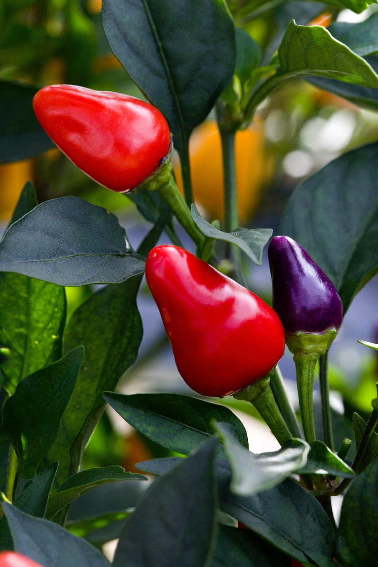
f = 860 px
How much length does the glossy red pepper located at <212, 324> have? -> 2.9cm
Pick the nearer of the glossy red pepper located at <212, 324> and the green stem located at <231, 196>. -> the glossy red pepper
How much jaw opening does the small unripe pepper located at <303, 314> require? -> 1.1cm
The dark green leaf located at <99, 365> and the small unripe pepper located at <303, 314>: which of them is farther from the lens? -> the dark green leaf
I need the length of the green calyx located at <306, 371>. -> 2.0cm
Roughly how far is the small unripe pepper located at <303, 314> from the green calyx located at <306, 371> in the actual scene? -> 1.3cm
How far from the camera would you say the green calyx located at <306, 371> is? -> 16.4cm
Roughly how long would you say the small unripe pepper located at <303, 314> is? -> 3.7cm
